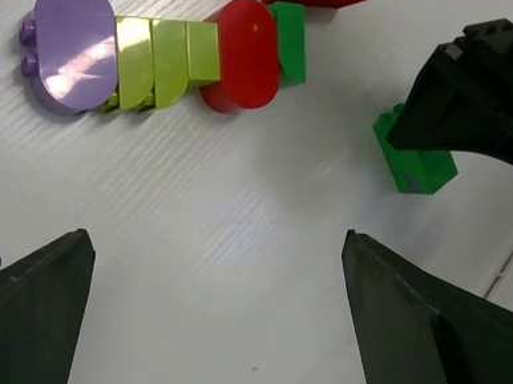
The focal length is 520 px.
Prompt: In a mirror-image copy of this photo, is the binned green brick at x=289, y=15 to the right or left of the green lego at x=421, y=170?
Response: right

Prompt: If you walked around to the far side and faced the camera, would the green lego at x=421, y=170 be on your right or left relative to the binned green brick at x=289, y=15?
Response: left

